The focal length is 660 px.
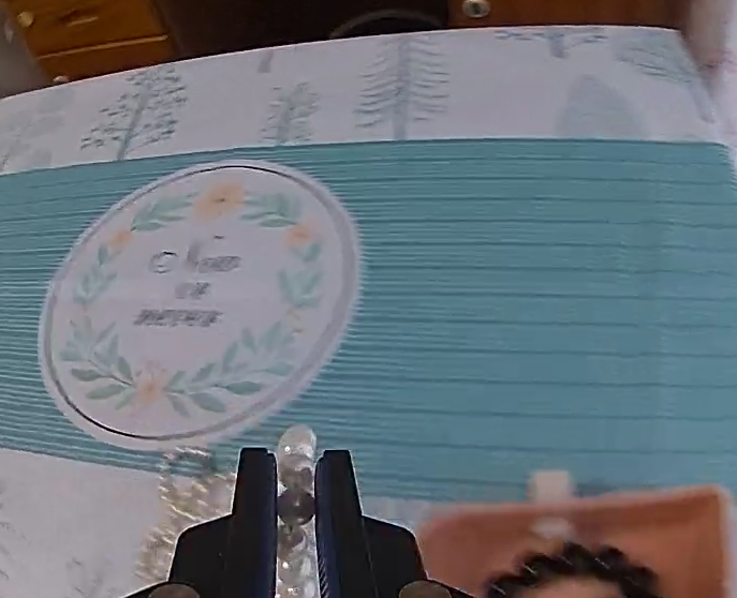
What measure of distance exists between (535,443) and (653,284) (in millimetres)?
111

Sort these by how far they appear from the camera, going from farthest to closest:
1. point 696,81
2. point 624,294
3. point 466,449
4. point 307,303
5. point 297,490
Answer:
point 696,81, point 307,303, point 624,294, point 466,449, point 297,490

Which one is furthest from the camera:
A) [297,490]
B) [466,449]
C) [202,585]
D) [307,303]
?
[307,303]

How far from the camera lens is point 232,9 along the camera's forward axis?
1002 mm

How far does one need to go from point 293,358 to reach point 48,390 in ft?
0.492

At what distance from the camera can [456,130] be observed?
0.417 metres

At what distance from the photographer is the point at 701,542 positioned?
0.237 meters

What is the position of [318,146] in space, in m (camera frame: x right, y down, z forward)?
(-0.032, -0.102, 0.429)

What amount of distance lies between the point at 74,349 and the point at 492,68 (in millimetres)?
341

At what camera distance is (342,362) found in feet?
1.089

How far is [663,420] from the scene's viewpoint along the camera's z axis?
0.286 metres

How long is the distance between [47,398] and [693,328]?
0.359 m

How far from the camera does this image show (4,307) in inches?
15.56

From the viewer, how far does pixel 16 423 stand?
1.115 ft

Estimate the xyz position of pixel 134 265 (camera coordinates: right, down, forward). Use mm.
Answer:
(-146, -22, 395)

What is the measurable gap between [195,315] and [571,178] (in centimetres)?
23.5

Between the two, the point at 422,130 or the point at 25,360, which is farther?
the point at 422,130

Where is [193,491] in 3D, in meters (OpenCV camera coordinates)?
(-0.084, 0.094, 0.302)

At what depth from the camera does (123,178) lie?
1.468ft

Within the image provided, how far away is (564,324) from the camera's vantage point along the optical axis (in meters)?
0.325

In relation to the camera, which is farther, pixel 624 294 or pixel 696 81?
pixel 696 81

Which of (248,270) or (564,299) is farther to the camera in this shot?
(248,270)

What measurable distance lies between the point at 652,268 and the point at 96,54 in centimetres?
111.9
